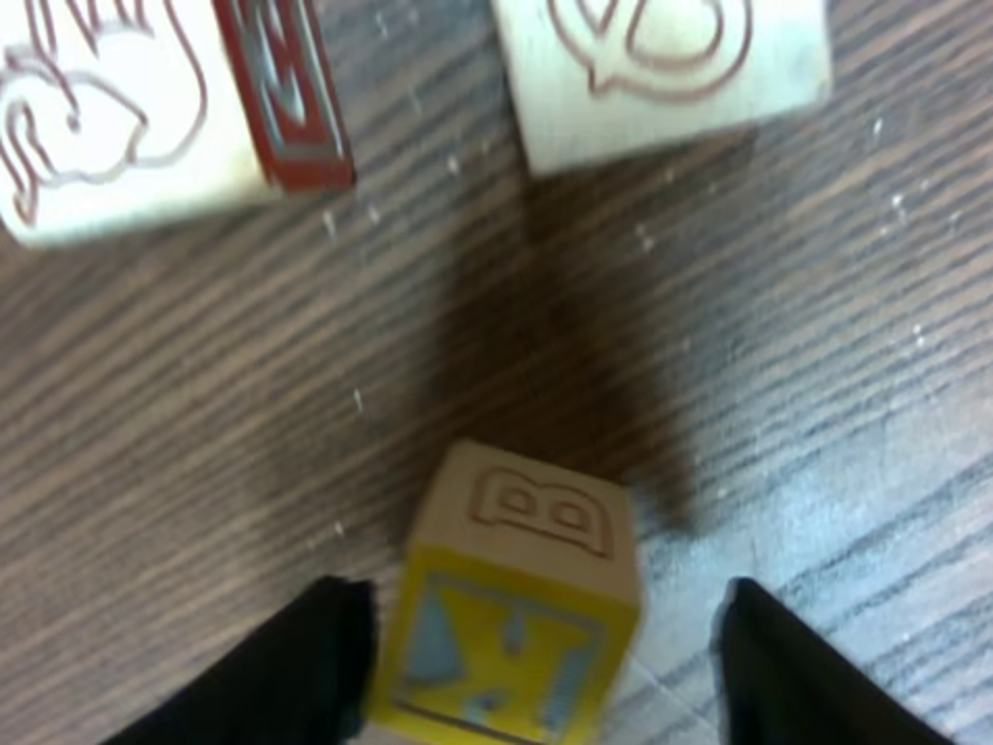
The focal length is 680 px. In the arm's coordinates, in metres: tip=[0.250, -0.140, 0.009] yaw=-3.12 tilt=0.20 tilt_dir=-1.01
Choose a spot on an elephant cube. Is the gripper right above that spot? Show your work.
Elephant cube: at (517, 612)
Where the gripper would land: (516, 616)
Error right in the image ≈ 0.001 m
Error up in the image ≈ 0.008 m
Image right, in the arm's axes = (cos(yaw), sin(yaw)) = (cos(-3.12), sin(-3.12)) = (-1.000, -0.022)
Image up, in the arm's axes = (-sin(yaw), cos(yaw)) = (0.022, -1.000)
Move = error right × image right + error up × image up = 0.001 × (-1.000, -0.022) + 0.008 × (0.022, -1.000) = (-0.001, -0.008) m
Goal = tip + move = (0.250, -0.140) + (-0.001, -0.008) = (0.249, -0.148) m
Distance to move = √((-0.001)² + (-0.008)²) = 0.008 m
Lined up (within 0.02 m)? 0.008 < 0.02, so yes
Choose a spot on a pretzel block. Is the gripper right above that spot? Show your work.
Pretzel block: at (638, 73)
Where the gripper would land: (516, 616)
Error right in the image ≈ 0.012 m
Error up in the image ≈ 0.069 m
Image right, in the arm's axes = (cos(yaw), sin(yaw)) = (cos(-3.12), sin(-3.12)) = (-1.000, -0.022)
Image up, in the arm's axes = (-sin(yaw), cos(yaw)) = (0.022, -1.000)
Move = error right × image right + error up × image up = 0.012 × (-1.000, -0.022) + 0.069 × (0.022, -1.000) = (-0.010, -0.069) m
Goal = tip + move = (0.250, -0.140) + (-0.010, -0.069) = (0.240, -0.209) m
Distance to move = √((-0.010)² + (-0.069)²) = 0.070 m
Lined up (within 0.02 m)? 0.070 ≥ 0.02, so no
